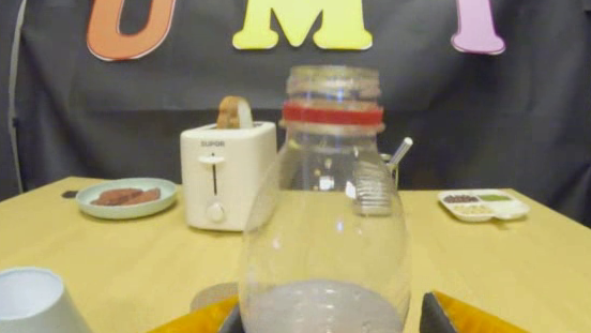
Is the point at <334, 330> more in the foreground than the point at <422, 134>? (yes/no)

yes

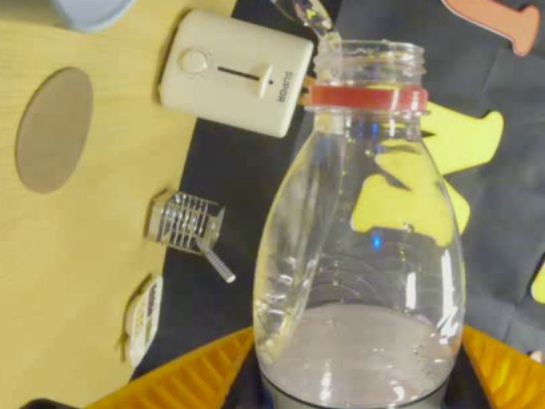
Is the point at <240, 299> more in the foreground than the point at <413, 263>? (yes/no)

no

